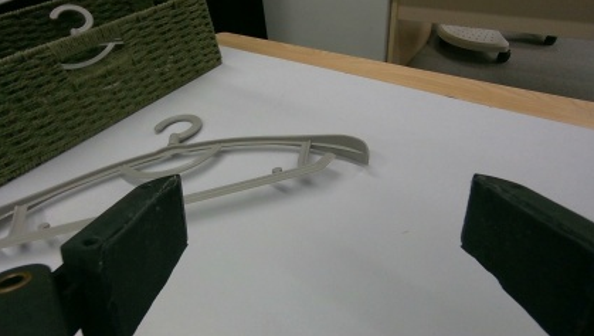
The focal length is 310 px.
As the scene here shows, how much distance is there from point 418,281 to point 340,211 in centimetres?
8.6

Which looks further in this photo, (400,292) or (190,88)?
(190,88)

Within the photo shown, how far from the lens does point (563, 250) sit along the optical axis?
65mm

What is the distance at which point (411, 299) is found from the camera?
0.217 metres

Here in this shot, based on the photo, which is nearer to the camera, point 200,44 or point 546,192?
point 546,192

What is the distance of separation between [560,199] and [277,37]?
1.716m

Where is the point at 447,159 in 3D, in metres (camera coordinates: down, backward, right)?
(-0.009, -0.314, 0.153)

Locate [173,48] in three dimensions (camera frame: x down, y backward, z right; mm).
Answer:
(-183, -469, -189)

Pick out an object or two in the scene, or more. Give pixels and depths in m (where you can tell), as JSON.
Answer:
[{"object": "basket", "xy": [81, 88], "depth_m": 0.390}, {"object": "flat hanger", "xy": [258, 142]}]

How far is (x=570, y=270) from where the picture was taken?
0.064 m

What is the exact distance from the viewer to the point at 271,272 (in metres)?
0.244

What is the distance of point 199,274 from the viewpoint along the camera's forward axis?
0.821 ft

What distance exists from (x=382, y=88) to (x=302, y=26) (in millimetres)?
1371

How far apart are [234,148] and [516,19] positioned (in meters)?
1.303

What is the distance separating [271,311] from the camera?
0.222m

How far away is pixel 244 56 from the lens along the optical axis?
1.851 feet

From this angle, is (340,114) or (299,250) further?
(340,114)

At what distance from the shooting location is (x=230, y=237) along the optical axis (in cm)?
27.3
